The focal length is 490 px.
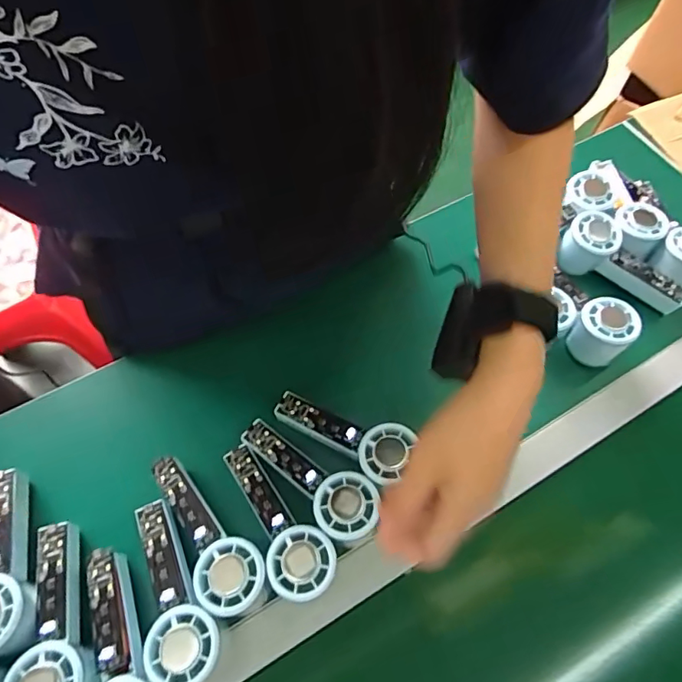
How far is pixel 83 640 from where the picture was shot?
0.410 meters

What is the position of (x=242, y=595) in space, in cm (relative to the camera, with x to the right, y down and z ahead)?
(-7.8, 20.1, 38.9)

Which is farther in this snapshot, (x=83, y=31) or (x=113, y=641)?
(x=113, y=641)

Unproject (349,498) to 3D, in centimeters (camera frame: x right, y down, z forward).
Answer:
(0.7, 13.4, 41.9)

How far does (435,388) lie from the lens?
49.5cm

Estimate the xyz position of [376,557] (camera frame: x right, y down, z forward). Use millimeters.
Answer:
(34, 205, 465)

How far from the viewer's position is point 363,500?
42.2cm

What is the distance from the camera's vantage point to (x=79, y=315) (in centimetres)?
93.4

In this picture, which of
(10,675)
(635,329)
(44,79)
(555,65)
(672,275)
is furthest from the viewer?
(672,275)

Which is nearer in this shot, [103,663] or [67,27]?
[67,27]

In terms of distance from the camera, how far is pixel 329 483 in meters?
0.430

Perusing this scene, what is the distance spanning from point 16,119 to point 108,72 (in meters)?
0.039

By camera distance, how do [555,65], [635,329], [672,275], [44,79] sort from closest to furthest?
[44,79] < [555,65] < [635,329] < [672,275]

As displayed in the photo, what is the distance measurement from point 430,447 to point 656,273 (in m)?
0.423

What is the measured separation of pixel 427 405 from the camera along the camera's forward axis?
50.3 centimetres

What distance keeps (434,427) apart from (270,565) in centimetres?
20.5

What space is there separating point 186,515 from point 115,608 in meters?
0.086

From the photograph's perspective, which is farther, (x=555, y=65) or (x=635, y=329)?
(x=635, y=329)

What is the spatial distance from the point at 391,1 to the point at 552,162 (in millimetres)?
180

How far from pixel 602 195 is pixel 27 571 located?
2.312 ft

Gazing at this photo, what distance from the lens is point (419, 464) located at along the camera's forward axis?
292 mm

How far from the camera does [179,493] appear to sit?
44.1 cm

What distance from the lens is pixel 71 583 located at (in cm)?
41.9
